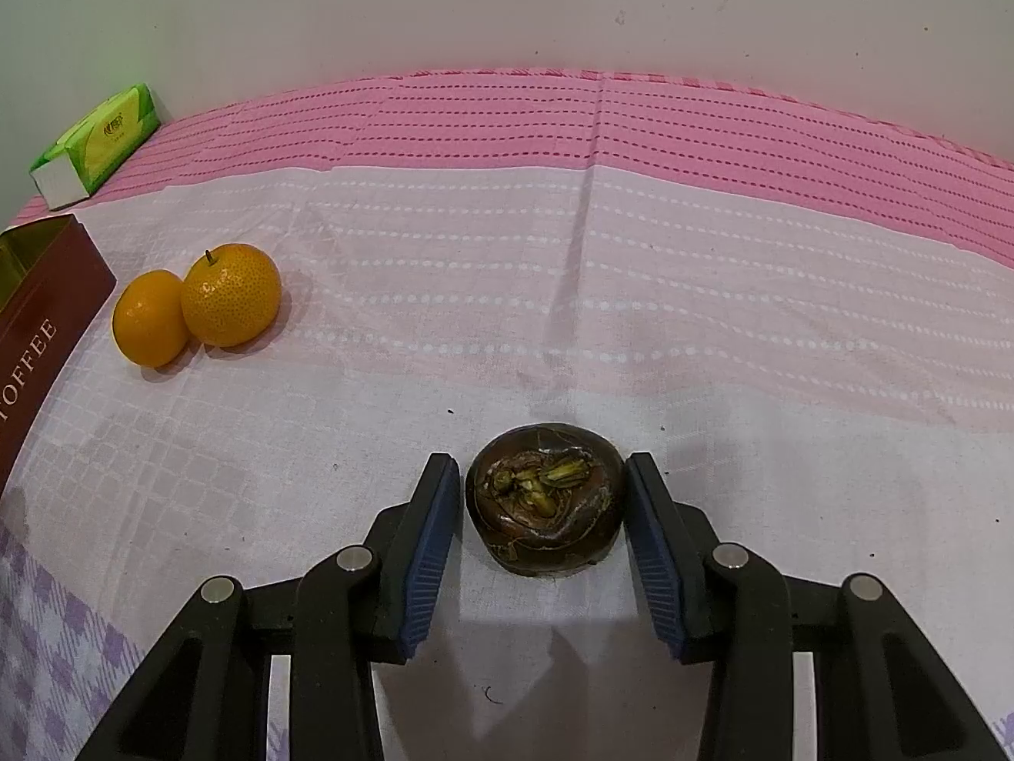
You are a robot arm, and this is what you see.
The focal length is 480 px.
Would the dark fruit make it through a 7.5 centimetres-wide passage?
Yes.
